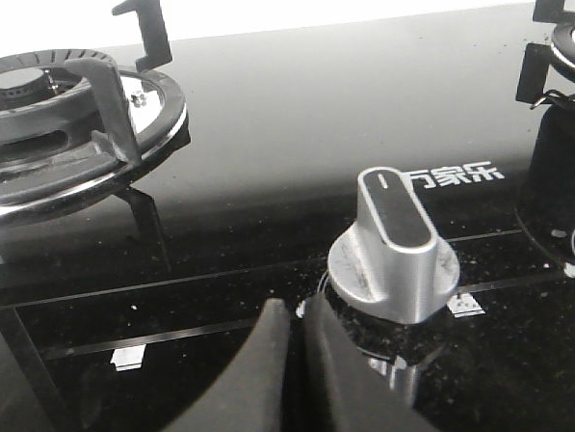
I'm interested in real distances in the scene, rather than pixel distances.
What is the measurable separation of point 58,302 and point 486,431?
154 mm

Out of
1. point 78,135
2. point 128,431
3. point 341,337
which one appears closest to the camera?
point 341,337

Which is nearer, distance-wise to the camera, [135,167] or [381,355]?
[381,355]

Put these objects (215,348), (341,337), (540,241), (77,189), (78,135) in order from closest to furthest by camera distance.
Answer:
1. (341,337)
2. (215,348)
3. (540,241)
4. (77,189)
5. (78,135)

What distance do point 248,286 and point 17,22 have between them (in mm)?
519

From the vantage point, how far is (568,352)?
0.477 feet

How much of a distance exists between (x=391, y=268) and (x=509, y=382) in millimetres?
46

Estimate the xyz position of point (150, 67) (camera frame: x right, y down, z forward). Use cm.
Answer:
(-10.1, -11.0, 35.0)

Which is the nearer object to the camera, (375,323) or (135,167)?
(375,323)

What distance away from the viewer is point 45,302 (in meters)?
0.186

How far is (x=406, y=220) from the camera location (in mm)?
146

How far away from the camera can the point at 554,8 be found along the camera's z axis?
35.0 cm

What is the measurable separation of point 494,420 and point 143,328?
0.115 m

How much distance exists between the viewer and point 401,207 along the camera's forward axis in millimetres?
151

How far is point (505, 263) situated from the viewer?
0.584ft

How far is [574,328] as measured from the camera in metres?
0.152

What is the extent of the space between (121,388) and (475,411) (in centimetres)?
10.4

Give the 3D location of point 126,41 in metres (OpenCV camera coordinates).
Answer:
(-0.191, -0.206, 0.560)

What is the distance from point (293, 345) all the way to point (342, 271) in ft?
0.231

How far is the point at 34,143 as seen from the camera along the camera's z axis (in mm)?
262

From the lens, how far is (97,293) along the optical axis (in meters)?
0.188

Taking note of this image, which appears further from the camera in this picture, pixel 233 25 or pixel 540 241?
pixel 233 25

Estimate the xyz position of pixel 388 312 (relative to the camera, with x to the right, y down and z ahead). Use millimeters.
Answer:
(32, 31, 150)
